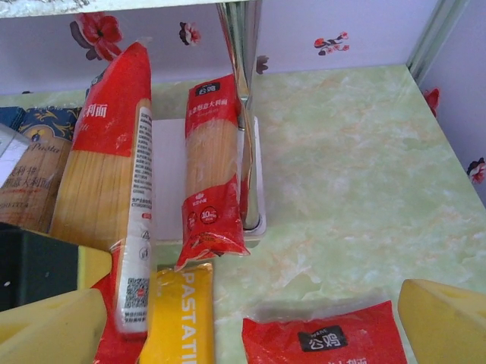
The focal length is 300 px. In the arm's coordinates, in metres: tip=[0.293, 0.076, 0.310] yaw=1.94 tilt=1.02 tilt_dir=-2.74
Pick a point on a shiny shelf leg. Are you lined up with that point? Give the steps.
Shiny shelf leg: pixel (240, 15)
Spot straight below the gripper: (263, 353)
Error right in the picture ≈ -0.001 m
Error up in the picture ≈ 0.122 m
Picture right, in the arm's axes = (cos(yaw), sin(yaw)) = (cos(1.94), sin(1.94)) = (-0.361, 0.933)
Picture up, in the arm's axes = (-sin(yaw), cos(yaw)) = (-0.933, -0.361)
Move = error right * picture right + error up * picture up = -0.001 * (-0.361, 0.933) + 0.122 * (-0.933, -0.361) = (-0.113, -0.045) m
New position = tip + move = (0.293, 0.076) + (-0.113, -0.045) = (0.180, 0.031) m
Distance to move = sqrt((-0.113)^2 + (-0.045)^2) = 0.122 m
Lined up (within 0.02 m)? 0.122 >= 0.02, so no
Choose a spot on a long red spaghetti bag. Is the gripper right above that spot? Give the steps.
Long red spaghetti bag: pixel (211, 219)
Spot straight below the gripper: (263, 353)
Error right in the picture ≈ -0.048 m
Error up in the picture ≈ 0.118 m
Picture right, in the arm's axes = (cos(yaw), sin(yaw)) = (cos(1.94), sin(1.94)) = (-0.361, 0.933)
Picture up, in the arm's axes = (-sin(yaw), cos(yaw)) = (-0.933, -0.361)
Move = error right * picture right + error up * picture up = -0.048 * (-0.361, 0.933) + 0.118 * (-0.933, -0.361) = (-0.093, -0.087) m
New position = tip + move = (0.293, 0.076) + (-0.093, -0.087) = (0.200, -0.011) m
Distance to move = sqrt((-0.093)^2 + (-0.087)^2) = 0.127 m
Lined up (within 0.02 m)? 0.127 >= 0.02, so no
